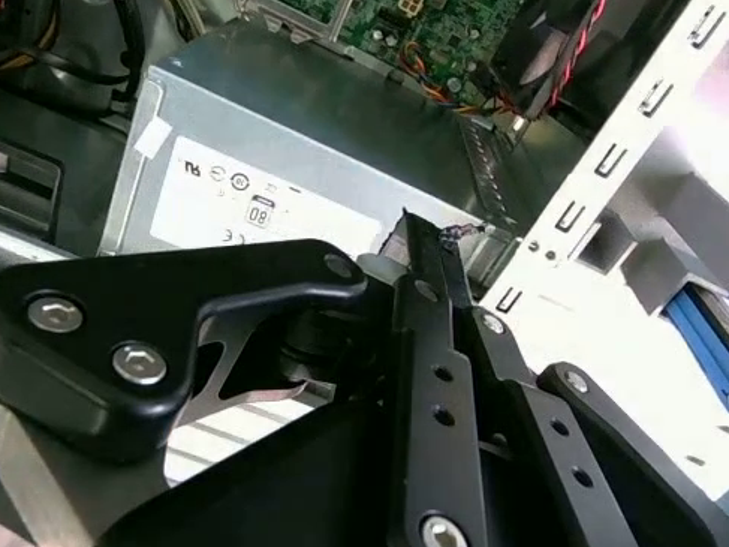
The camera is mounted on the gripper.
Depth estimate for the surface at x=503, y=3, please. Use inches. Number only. 12.1
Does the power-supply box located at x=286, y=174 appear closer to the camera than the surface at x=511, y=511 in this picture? No.
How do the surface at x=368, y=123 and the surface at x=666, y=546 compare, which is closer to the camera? surface at x=666, y=546
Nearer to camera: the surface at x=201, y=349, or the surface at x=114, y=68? surface at x=201, y=349
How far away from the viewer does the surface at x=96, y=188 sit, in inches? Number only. 12.0
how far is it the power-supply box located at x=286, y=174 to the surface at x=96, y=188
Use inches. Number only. 5.6
